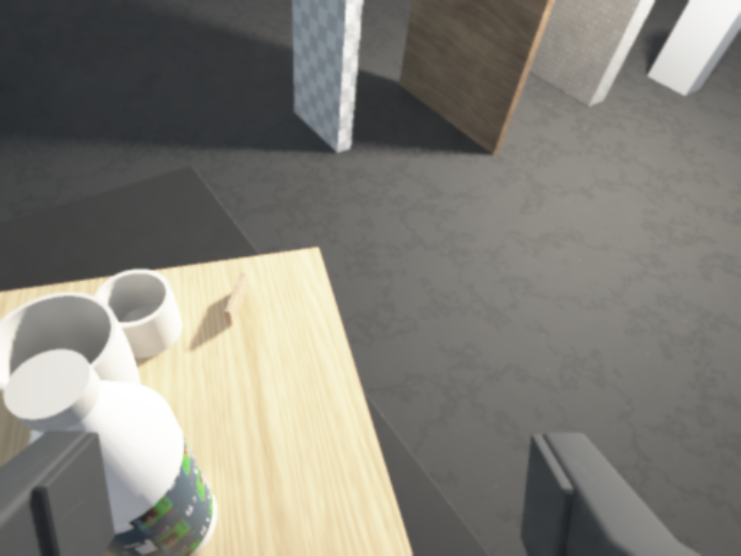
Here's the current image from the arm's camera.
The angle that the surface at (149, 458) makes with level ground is 64 deg.
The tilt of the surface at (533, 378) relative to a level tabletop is 0 deg.
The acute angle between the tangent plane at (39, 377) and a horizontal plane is 0 deg.
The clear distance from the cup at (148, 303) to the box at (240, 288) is 4.2 centimetres.
